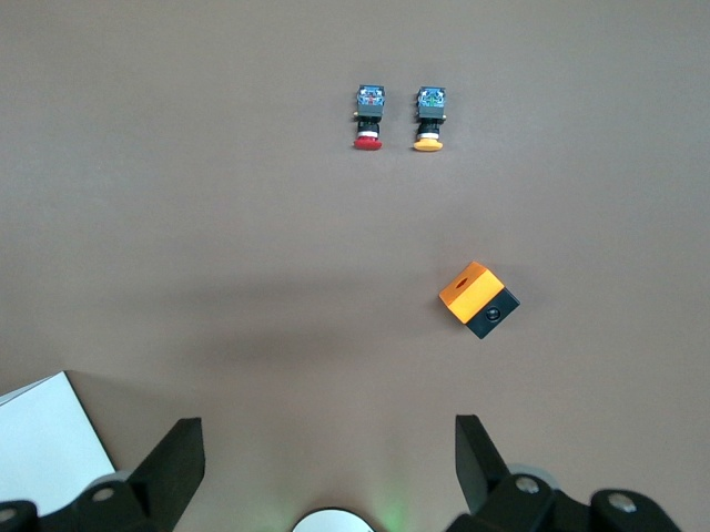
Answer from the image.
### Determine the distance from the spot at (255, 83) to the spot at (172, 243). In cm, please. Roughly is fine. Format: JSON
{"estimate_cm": 26}

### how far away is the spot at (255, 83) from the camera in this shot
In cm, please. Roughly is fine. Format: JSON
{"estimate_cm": 59}

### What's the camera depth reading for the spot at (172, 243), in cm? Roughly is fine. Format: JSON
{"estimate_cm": 63}

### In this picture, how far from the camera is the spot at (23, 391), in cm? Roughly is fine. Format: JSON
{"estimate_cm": 59}

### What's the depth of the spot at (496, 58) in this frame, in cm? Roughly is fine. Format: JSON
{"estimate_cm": 57}

